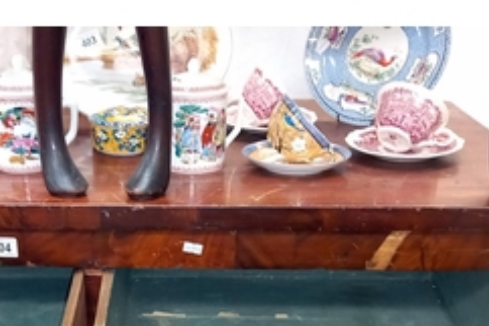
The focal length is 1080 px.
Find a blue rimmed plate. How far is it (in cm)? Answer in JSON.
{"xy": [370, 63], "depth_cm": 159.2}
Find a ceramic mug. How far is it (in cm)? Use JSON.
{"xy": [17, 120], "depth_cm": 139.7}
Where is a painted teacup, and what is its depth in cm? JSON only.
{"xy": [409, 114], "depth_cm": 146.0}
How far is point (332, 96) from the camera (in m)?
1.605
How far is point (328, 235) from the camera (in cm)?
133.9
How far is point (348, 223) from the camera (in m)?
1.320
